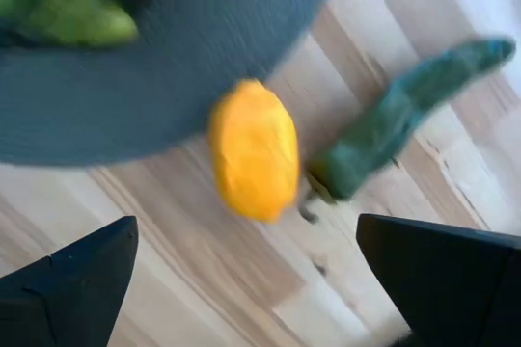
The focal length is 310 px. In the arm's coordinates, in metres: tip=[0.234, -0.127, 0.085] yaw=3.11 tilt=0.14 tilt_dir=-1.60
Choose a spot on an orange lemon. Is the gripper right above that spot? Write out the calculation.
Orange lemon: pixel (254, 149)
Where the gripper would land: (240, 189)
Offset right in the image ≈ 0.006 m
Offset up in the image ≈ 0.020 m
Image right, in the arm's axes = (cos(yaw), sin(yaw)) = (cos(3.11), sin(3.11)) = (-1.000, 0.032)
Image up, in the arm's axes = (-sin(yaw), cos(yaw)) = (-0.032, -1.000)
Move = offset right · image right + offset up · image up = 0.006 · (-1.000, 0.032) + 0.020 · (-0.032, -1.000) = (-0.007, -0.020) m
Goal = tip + move = (0.234, -0.127) + (-0.007, -0.020) = (0.227, -0.147) m
Length of the move = √((-0.007)² + (-0.020)²) = 0.021 m
Lined up (within 0.02 m)? 0.021 ≥ 0.02, so no
